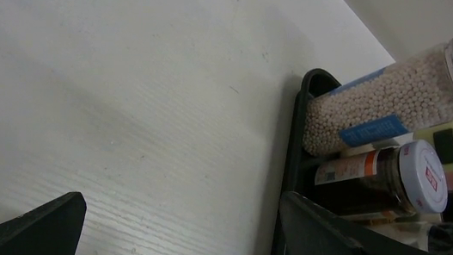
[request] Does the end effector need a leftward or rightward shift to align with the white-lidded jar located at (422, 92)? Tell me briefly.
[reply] Confirmed: right.
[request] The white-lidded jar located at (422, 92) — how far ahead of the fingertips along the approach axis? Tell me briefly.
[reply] The white-lidded jar located at (422, 92): 0.115 m.
